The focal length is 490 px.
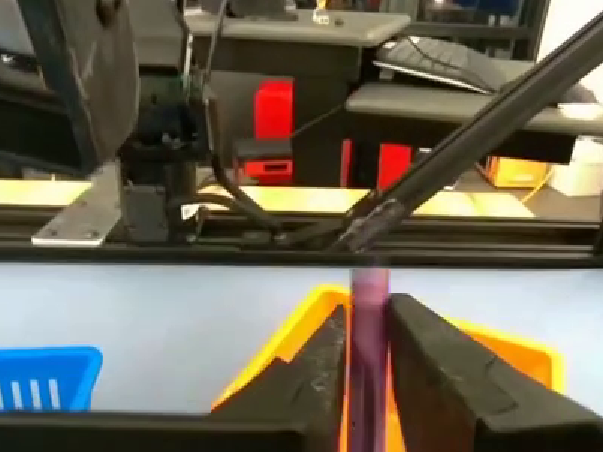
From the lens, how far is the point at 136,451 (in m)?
0.035

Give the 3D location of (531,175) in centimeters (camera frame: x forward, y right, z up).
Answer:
(262.5, 126.4, 27.4)

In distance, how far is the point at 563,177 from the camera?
2496 mm

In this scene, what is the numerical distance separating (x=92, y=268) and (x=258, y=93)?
2.163 metres

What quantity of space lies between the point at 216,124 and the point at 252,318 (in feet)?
0.432

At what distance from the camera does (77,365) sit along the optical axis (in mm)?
190

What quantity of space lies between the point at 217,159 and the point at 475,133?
0.176 m

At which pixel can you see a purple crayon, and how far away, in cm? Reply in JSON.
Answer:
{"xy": [368, 350], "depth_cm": 10.1}

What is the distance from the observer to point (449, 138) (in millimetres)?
329

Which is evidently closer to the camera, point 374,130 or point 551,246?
point 551,246

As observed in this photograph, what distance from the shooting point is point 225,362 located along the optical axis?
26.2cm

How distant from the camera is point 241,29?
65.0cm

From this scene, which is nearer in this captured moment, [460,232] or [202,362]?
[202,362]

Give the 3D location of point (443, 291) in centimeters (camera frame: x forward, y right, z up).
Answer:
(32.9, 9.7, -4.5)

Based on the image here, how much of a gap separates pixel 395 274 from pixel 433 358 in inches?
10.88

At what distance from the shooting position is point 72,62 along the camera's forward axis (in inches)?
2.60

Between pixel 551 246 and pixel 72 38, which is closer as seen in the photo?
pixel 72 38

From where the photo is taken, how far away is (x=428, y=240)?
38.4cm
